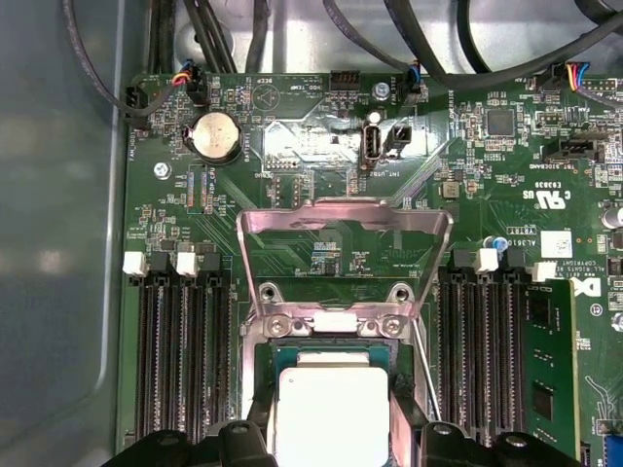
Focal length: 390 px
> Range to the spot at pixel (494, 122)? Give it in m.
0.167m
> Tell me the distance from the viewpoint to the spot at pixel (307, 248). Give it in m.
0.164m
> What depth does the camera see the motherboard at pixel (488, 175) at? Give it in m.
0.165m
